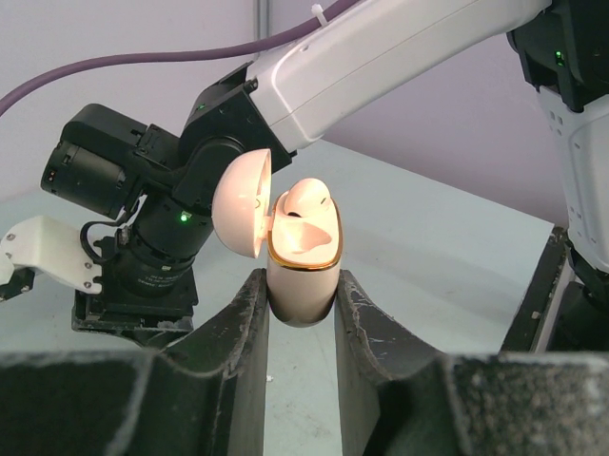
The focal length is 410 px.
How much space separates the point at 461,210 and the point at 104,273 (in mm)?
575

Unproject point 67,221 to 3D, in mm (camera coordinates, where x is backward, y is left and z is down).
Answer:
(-606, 349, -9)

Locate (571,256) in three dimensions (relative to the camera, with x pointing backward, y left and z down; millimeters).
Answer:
(-415, -277, 29)

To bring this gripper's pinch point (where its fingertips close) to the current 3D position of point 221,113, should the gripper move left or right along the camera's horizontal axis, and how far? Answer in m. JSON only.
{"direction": "left", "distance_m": 0.053}

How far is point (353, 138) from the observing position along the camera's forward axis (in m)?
0.91

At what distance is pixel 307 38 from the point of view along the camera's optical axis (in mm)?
256

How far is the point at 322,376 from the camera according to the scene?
1.371 feet

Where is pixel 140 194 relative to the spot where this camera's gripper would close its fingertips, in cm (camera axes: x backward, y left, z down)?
(-14.6, 11.8, -4.2)

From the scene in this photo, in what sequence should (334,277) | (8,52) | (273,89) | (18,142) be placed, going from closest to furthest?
1. (334,277)
2. (273,89)
3. (8,52)
4. (18,142)

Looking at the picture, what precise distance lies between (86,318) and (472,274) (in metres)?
0.47

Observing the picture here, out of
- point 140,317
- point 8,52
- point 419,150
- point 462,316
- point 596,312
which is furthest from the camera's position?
point 419,150

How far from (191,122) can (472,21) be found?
18.1 centimetres

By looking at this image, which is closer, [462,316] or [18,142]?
[462,316]

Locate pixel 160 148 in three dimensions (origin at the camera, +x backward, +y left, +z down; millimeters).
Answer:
(-287, 100, -55)

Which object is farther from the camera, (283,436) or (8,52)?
(8,52)

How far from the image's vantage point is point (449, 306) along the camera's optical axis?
511mm

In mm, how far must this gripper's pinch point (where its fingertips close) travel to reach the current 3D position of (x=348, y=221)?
505

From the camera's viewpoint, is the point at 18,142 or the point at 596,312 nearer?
the point at 596,312

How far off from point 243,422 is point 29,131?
2.380ft

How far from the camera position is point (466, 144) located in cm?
76.6

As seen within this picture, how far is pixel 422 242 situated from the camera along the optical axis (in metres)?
0.62

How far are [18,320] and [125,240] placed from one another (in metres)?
0.24

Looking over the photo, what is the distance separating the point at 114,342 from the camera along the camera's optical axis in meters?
0.44

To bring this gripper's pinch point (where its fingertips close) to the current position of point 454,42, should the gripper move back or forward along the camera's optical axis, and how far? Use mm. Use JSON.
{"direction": "forward", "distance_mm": 91}

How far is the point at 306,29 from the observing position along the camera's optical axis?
0.26 m

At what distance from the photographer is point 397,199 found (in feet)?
2.35

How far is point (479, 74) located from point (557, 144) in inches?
17.28
